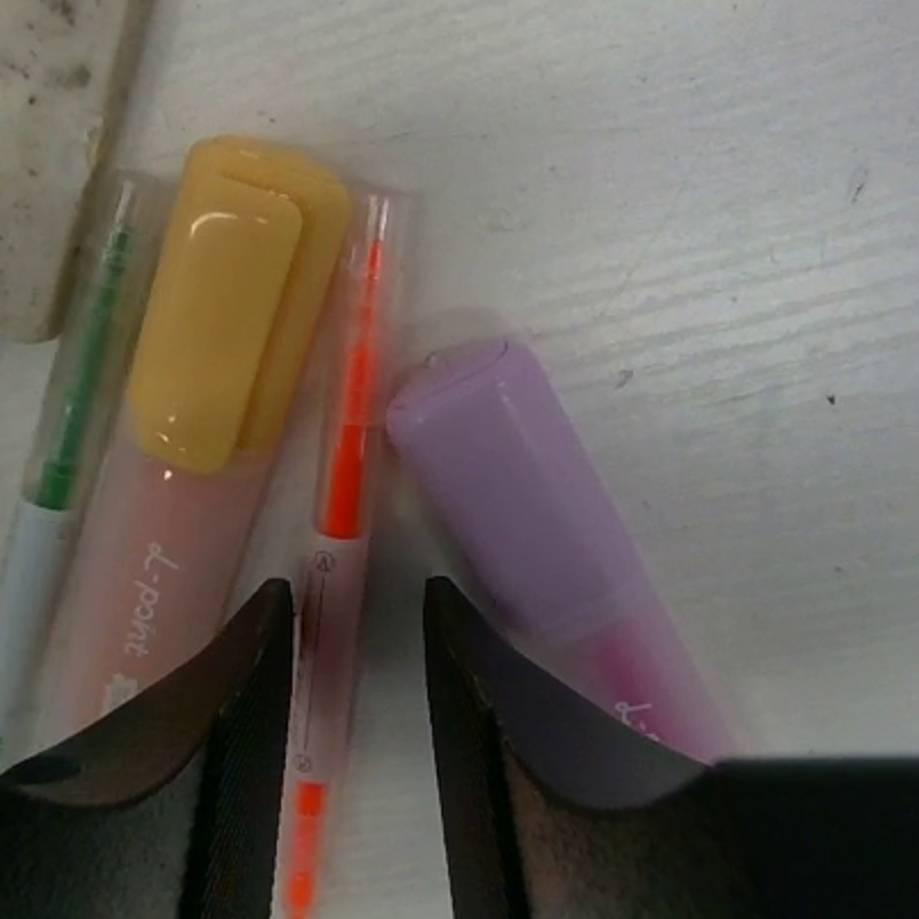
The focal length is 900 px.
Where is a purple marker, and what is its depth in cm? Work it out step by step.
Pixel: (478, 426)
Endpoints: (494, 601), (626, 531)
Apparent span = √((626 − 494)² + (601 − 531)²) = 149 px
Actual span ≈ 2.2 cm
Distance = focal length × actual span / apparent span = 900 × 2.2 / 149 = 13.3 cm
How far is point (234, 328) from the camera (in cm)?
12.2
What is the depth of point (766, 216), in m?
0.13
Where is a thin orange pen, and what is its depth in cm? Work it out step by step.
Pixel: (337, 558)
Endpoints: (304, 565), (365, 572)
Apparent span = √((365 − 304)² + (572 − 565)²) = 61 px
Actual span ≈ 1.0 cm
Distance = focal length × actual span / apparent span = 900 × 1.0 / 61 = 14.8 cm
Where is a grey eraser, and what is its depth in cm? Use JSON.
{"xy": [58, 5], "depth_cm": 11.4}
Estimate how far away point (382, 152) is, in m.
0.13
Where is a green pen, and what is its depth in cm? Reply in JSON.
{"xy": [113, 266], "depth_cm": 13.2}
